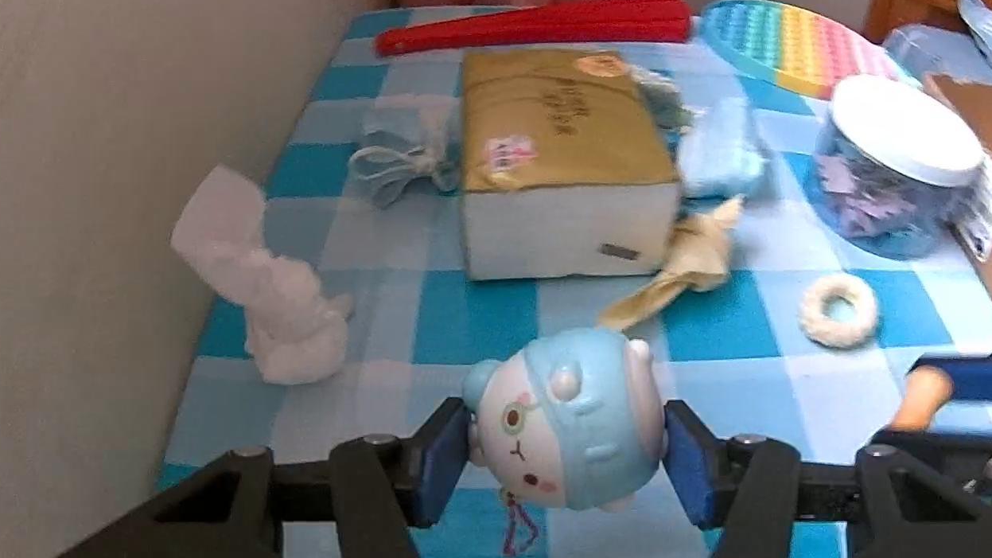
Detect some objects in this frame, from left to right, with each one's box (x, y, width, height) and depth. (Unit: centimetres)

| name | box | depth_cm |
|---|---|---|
| crumpled white tissue | [170, 165, 183, 219] | 21.6 |
| cardboard box | [460, 49, 221, 230] | 24.8 |
| beige knotted cloth | [597, 197, 146, 134] | 27.0 |
| white ring | [799, 273, 80, 76] | 26.3 |
| clear plastic jar | [806, 76, 178, 183] | 28.0 |

